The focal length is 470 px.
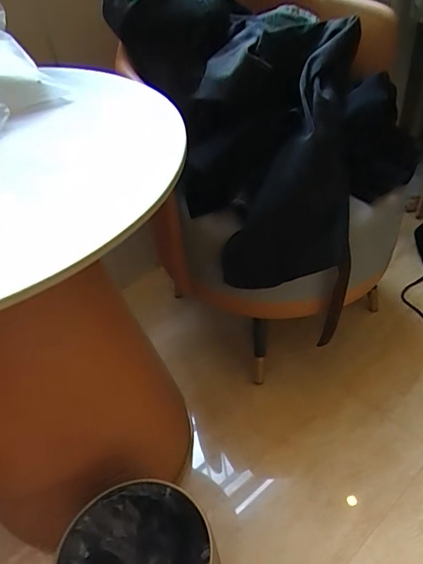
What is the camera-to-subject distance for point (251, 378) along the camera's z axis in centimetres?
110.4

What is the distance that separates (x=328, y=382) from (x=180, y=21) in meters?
0.81

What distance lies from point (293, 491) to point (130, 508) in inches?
14.19

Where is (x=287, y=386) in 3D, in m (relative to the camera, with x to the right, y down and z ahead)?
(0.181, 0.248, 1.104)

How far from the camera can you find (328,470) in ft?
3.12

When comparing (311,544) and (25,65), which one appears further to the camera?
(311,544)

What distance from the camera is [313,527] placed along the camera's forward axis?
0.87 meters

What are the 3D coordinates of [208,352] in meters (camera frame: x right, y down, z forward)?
(-0.006, 0.166, 1.109)

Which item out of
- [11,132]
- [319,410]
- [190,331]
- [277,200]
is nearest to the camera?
[11,132]

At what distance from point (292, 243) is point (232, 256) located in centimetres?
12.1

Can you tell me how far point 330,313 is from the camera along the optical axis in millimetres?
951

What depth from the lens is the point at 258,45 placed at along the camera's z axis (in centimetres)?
81.8

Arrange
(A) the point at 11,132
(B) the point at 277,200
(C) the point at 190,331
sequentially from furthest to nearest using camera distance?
1. (C) the point at 190,331
2. (B) the point at 277,200
3. (A) the point at 11,132

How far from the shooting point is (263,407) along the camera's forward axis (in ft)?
3.52

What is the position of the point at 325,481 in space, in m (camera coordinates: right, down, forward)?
(0.233, 0.407, 0.937)

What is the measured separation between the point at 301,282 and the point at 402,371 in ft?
1.48

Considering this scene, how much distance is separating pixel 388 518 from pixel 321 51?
849mm

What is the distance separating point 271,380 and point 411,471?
363 mm

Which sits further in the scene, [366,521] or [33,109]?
[366,521]

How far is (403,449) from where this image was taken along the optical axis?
3.170ft

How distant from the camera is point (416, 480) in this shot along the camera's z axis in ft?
3.00

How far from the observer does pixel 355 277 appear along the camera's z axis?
3.034 feet

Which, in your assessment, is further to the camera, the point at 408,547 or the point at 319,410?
the point at 319,410
